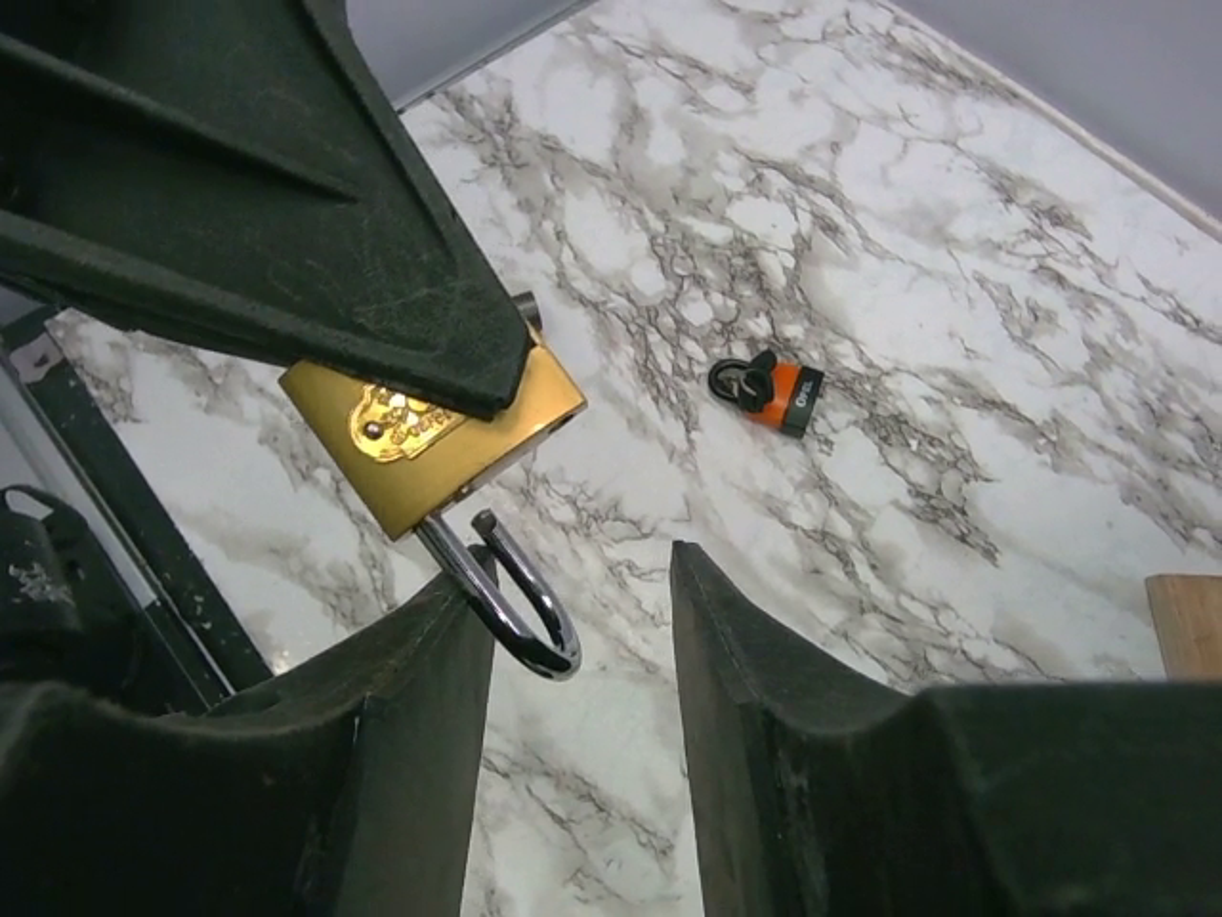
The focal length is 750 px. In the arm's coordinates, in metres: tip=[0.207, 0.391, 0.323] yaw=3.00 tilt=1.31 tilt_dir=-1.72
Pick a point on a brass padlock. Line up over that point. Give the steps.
Brass padlock: at (413, 457)
Where the gripper would land: (602, 723)
Gap right in the picture ≈ -0.024 m
Gap up in the picture ≈ 0.004 m
Picture right, in the arm's axes = (cos(yaw), sin(yaw)) = (cos(3.00), sin(3.00)) = (-0.990, 0.141)
Picture up, in the arm's axes = (-sin(yaw), cos(yaw)) = (-0.141, -0.990)
Move = gap right × picture right + gap up × picture up = -0.024 × (-0.990, 0.141) + 0.004 × (-0.141, -0.990) = (0.023, -0.007) m
Goal = tip + move = (0.207, 0.391) + (0.023, -0.007) = (0.230, 0.384) m
Distance to move = √(0.023² + (-0.007)²) = 0.024 m
Lined up before moving (within 0.02 m)? 0.024 ≥ 0.02, so no
